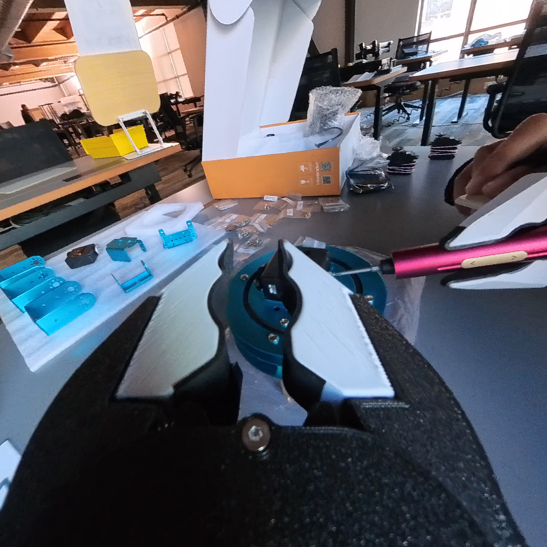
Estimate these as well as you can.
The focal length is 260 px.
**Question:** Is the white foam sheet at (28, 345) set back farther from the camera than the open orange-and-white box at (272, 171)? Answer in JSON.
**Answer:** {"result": false}

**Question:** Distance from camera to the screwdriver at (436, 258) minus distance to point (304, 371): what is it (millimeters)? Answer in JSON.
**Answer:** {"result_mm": 96}

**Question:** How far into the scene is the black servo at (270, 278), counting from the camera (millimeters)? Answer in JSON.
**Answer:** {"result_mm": 178}

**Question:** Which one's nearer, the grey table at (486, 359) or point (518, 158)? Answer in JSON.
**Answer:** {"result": "point (518, 158)"}

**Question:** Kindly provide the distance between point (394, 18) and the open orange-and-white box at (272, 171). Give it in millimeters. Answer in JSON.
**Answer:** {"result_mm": 6572}

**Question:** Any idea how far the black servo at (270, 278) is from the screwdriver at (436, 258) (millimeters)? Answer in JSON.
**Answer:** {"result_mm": 104}

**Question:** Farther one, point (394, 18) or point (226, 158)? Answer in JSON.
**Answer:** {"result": "point (394, 18)"}

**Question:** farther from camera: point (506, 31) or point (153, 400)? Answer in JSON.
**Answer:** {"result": "point (506, 31)"}

